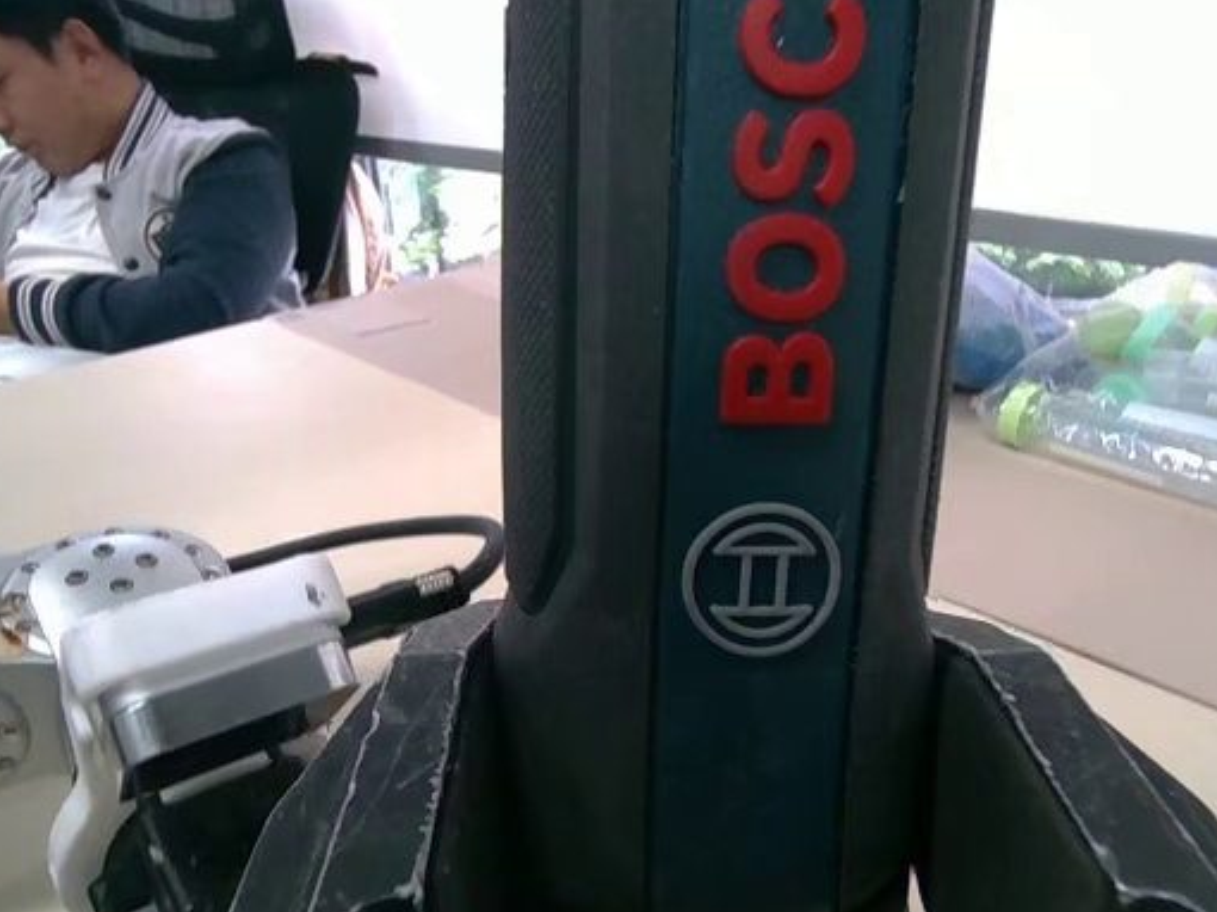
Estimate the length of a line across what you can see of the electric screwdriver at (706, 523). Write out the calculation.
Real size: about 3.2 cm
Endpoints: (506, 520), (931, 528)
Size in the image = sqrt((931 - 506)^2 + (528 - 520)^2) = 425 px
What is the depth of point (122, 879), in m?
0.180
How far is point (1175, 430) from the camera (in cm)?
44.1
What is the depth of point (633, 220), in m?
0.062
